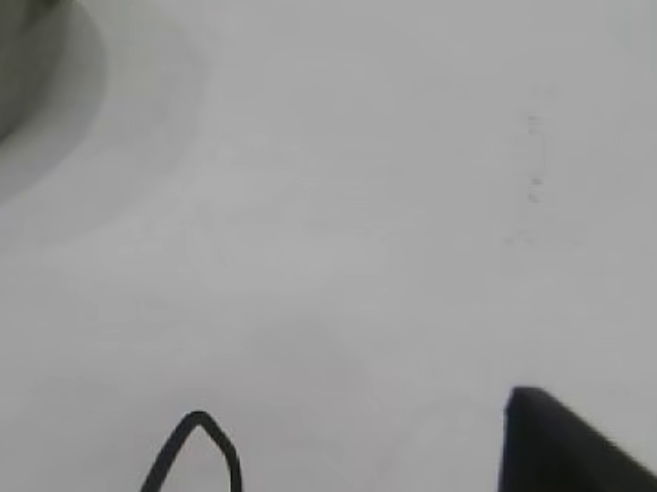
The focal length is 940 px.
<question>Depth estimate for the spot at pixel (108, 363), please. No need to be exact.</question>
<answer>301 mm</answer>
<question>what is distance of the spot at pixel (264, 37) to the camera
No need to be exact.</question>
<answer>407 mm</answer>
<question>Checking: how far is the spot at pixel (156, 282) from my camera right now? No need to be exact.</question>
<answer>321 mm</answer>
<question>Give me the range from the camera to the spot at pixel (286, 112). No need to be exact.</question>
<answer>380 mm</answer>
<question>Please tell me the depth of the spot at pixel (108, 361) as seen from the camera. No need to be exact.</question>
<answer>301 mm</answer>
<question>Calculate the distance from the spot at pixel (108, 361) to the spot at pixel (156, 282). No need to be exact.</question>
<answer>34 mm</answer>
